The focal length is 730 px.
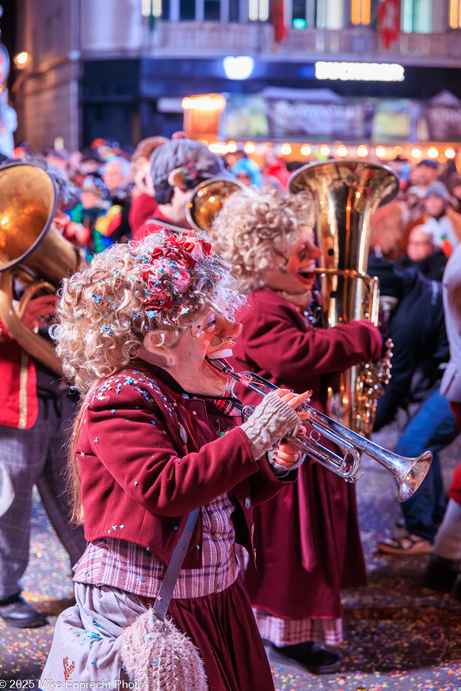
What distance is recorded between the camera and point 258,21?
57.9 feet

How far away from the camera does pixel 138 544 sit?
1.58 meters

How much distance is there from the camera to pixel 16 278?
2.96 m

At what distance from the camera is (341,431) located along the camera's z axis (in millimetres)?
1905

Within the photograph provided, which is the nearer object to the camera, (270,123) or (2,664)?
(2,664)

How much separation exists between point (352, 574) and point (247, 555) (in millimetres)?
434

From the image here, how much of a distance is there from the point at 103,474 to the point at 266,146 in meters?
14.3

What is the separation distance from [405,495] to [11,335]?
166 cm

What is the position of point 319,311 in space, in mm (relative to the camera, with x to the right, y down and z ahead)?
(361, -138, 2949)

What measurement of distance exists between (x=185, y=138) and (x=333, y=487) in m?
2.11

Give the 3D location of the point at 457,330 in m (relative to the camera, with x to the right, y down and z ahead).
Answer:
(1.00, -0.06, 3.19)

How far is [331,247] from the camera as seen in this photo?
295cm

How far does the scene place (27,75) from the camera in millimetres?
7562

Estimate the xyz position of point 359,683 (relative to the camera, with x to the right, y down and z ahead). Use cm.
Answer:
(47, 123, 264)

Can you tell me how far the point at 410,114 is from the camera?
17984 mm

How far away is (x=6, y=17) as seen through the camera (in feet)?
20.8

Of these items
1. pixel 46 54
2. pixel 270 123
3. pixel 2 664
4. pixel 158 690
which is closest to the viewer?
pixel 158 690

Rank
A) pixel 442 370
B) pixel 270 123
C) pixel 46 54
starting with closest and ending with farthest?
1. pixel 442 370
2. pixel 46 54
3. pixel 270 123

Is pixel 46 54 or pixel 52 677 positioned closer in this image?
pixel 52 677

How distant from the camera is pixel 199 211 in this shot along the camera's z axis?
342 centimetres

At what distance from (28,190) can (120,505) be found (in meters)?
1.73

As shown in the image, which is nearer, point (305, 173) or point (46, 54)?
point (305, 173)

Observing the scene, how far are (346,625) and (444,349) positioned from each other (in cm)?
182
